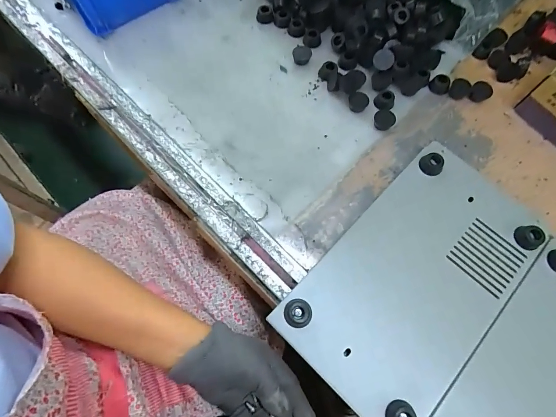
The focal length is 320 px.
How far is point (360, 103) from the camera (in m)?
0.394
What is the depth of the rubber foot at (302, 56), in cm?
42.0
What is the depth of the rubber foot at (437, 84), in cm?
40.1
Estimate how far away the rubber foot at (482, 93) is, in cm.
39.9
